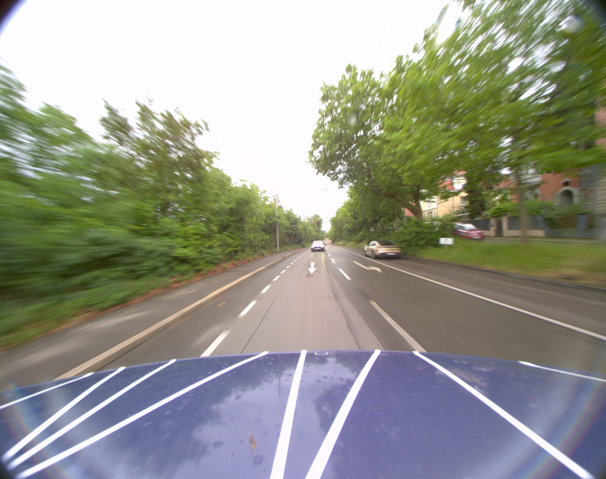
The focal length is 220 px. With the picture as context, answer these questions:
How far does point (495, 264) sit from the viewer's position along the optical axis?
918 centimetres

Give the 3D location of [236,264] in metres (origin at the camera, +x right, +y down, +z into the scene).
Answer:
(-4.03, 1.48, 13.21)

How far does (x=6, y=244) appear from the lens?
11.7ft

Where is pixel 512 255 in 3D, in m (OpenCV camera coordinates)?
(8.52, 0.64, 8.80)

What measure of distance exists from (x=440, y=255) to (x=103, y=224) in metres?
15.7

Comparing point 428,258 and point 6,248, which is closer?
point 6,248

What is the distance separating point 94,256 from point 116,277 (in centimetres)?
65

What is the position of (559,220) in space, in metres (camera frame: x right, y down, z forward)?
(19.52, -1.41, 16.46)

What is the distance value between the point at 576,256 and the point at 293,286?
9.11m

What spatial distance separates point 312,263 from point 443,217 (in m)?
37.2

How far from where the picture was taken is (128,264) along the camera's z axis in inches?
225

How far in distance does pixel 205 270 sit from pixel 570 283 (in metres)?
12.2

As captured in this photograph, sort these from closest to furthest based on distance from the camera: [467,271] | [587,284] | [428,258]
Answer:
[587,284]
[467,271]
[428,258]

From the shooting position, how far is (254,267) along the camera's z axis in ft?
42.6

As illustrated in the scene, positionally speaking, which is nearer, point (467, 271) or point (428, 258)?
point (467, 271)

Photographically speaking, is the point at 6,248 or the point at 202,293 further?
the point at 202,293

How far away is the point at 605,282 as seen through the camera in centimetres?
559

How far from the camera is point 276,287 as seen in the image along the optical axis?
7733 millimetres

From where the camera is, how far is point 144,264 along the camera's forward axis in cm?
634

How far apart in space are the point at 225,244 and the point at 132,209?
5.74 meters

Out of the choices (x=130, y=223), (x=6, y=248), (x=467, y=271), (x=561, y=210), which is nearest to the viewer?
(x=6, y=248)

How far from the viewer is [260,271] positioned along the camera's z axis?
36.9 ft

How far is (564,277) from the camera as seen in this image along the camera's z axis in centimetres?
653
